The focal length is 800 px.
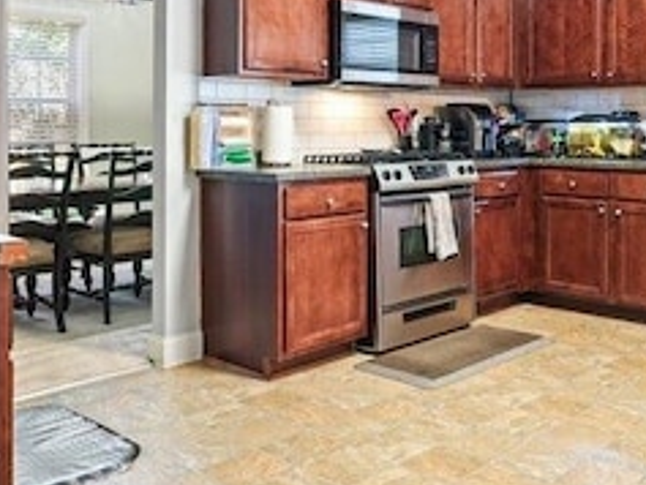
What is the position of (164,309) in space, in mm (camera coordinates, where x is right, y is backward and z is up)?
(-747, -4183, -305)

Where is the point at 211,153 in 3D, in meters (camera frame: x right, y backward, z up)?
(-0.55, -4.18, 0.47)

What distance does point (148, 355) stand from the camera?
4347 millimetres

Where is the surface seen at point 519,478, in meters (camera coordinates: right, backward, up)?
(0.67, -2.74, -0.78)

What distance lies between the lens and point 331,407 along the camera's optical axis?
11.5 feet

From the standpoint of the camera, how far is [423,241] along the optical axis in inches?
170

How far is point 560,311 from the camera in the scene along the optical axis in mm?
4976

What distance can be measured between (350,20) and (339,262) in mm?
1344

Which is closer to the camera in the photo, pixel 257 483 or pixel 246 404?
pixel 257 483

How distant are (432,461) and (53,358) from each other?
2.33m

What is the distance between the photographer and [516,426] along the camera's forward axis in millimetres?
3182

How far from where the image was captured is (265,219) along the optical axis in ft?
12.6

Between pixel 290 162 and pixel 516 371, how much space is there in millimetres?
1610

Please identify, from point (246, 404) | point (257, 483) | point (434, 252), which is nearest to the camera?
point (257, 483)

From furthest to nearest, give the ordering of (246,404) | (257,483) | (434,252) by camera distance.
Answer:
(434,252), (246,404), (257,483)

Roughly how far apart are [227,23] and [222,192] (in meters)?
0.84

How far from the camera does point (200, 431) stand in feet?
10.9

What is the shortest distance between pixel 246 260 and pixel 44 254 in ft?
5.39

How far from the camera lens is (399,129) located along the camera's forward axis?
5153mm

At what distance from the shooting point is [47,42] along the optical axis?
7.88 meters

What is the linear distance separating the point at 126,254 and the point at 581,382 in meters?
2.90

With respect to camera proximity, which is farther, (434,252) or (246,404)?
(434,252)

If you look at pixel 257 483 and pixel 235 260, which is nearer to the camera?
pixel 257 483
